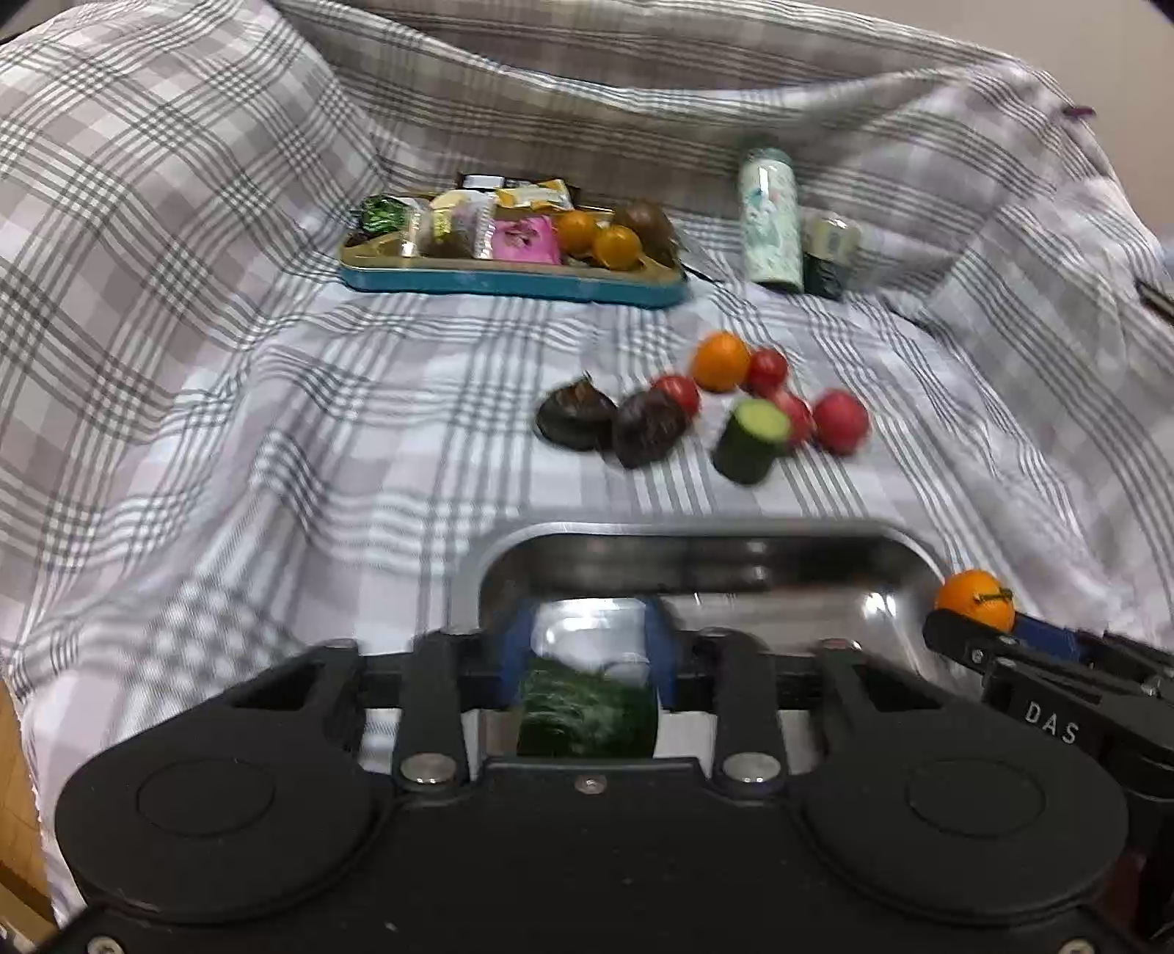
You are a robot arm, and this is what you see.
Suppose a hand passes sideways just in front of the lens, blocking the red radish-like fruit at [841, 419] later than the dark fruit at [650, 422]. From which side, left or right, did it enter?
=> left
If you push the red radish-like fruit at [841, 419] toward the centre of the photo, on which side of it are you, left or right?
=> right
